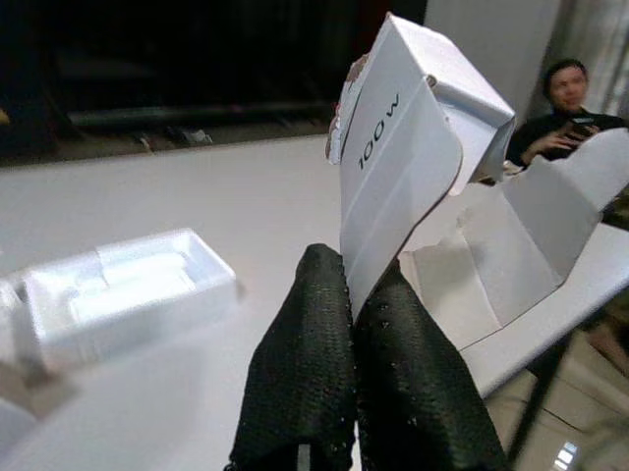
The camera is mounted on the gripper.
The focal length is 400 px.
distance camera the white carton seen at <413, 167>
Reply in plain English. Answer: By my estimate, the white carton seen at <413, 167> is 2.8 inches from the camera.
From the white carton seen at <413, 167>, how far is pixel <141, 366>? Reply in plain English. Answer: Between the white carton seen at <413, 167> and pixel <141, 366>, the distance is 10.6 inches.
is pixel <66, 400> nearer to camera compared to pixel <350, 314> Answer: no
